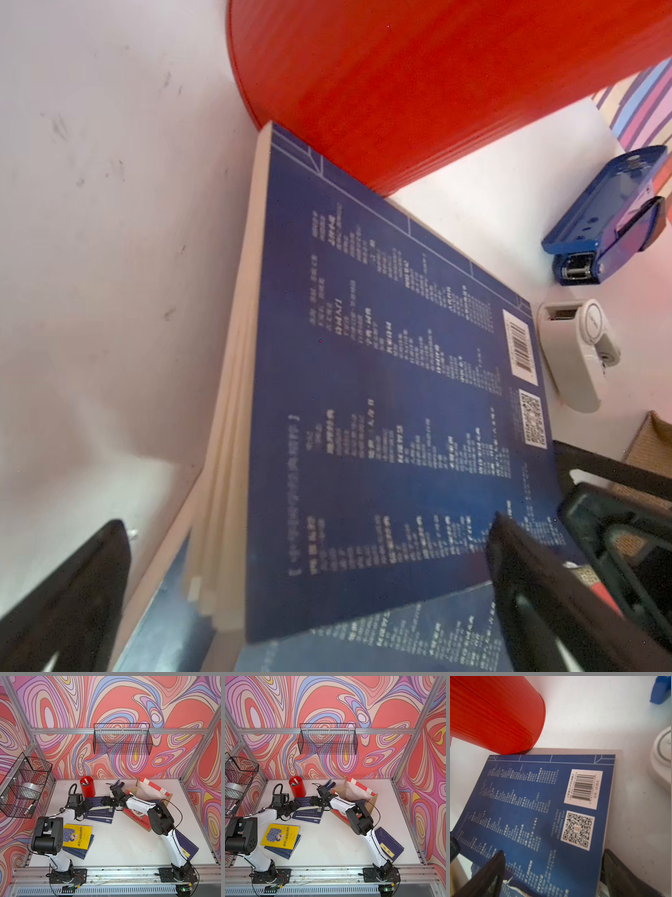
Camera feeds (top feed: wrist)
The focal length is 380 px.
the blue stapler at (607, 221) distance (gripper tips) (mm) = 278
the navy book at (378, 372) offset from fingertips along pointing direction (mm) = 43
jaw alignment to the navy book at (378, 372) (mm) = 24 right and 18 up
